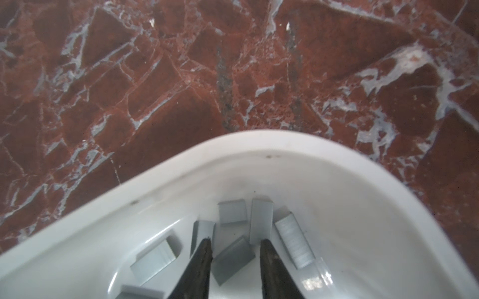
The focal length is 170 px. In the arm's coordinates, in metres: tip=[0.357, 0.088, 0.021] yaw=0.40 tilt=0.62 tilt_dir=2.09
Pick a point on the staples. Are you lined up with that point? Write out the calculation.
Staples: pixel (292, 243)
Where the gripper would land if lowered straight down: (232, 242)
Error right in the picture ≈ 0.036 m
Error up in the picture ≈ 0.000 m
Picture right, in the arm's axes = (cos(yaw), sin(yaw)) = (cos(0.40), sin(0.40)) = (0.921, 0.389)
Picture up, in the arm's axes = (-sin(yaw), cos(yaw)) = (-0.389, 0.921)
Move = error right · picture right + error up · picture up = 0.036 · (0.921, 0.389) + 0.000 · (-0.389, 0.921) = (0.033, 0.014) m
Target = tip + move = (0.357, 0.088) + (0.033, 0.014) = (0.390, 0.102) m
Distance to move = √(0.033² + 0.014²) = 0.036 m
Lined up (within 0.02 m)? 0.036 ≥ 0.02, so no
